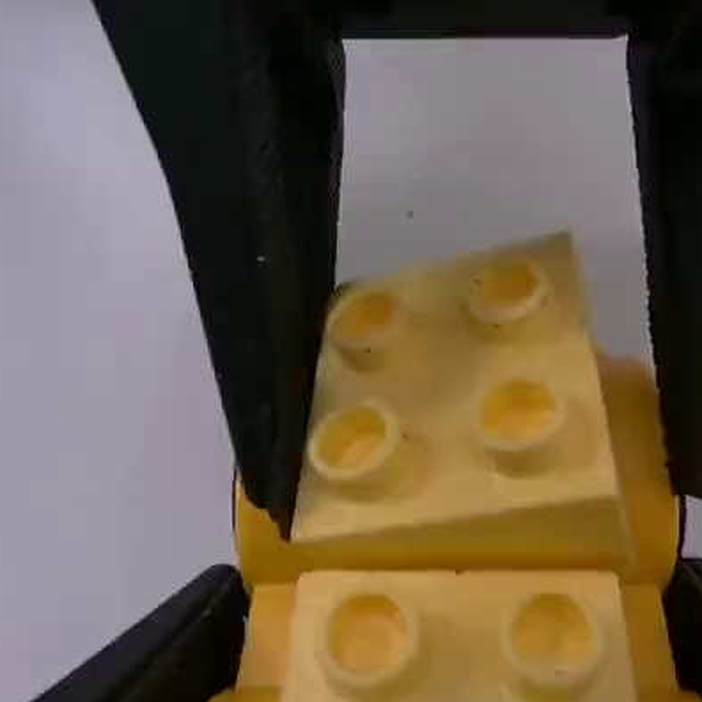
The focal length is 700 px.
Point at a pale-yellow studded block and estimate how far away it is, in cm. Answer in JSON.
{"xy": [461, 431], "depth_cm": 7.4}
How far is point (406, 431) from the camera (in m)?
0.076
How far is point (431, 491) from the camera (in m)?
0.072
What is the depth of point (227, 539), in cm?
11.4
